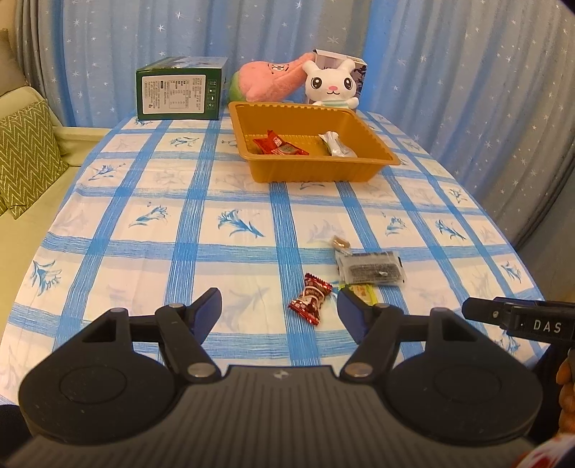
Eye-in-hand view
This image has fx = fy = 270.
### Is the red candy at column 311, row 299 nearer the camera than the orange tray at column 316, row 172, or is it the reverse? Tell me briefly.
The red candy, I think.

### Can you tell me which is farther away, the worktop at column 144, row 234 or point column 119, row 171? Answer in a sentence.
My answer is point column 119, row 171.

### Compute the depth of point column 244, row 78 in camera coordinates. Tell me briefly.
Maybe 58.9 centimeters.

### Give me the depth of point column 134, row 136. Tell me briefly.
Roughly 47.4 centimeters from the viewpoint.

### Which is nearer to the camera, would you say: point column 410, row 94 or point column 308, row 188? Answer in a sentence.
It looks like point column 308, row 188 is nearer.

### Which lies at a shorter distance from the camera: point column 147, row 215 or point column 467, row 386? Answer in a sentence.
Point column 467, row 386 is the nearer one.

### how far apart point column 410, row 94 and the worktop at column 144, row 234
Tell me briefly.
Best guess: 91.1 centimeters.

